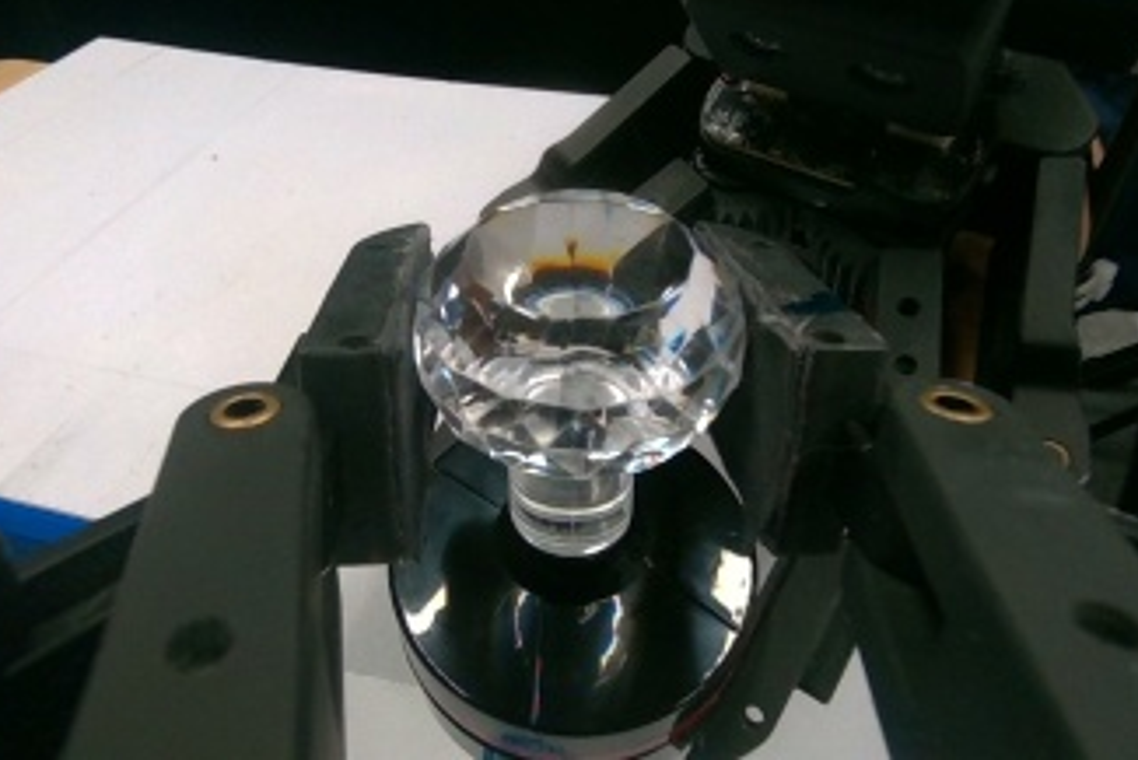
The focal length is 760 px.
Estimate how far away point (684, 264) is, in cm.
8.4
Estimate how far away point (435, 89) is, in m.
0.46
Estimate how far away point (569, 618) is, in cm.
10.3
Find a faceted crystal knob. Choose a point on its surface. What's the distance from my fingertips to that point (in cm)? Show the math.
Where the fingertips would meet: at (556, 307), depth: about 10.8 cm
Faceted crystal knob: at (579, 313), depth: about 7.9 cm
Forward = object depth - fingertip depth = 7.9 - 10.8 = -2.9 cm
Right of the fingertips: about 0.1 cm
Down from the fingertips: about 0.2 cm
Distance = sqrt(forward^2 + right^2 + down^2) = sqrt((-2.9)^2 + 0.1^2 + 0.2^2) = 2.9 cm
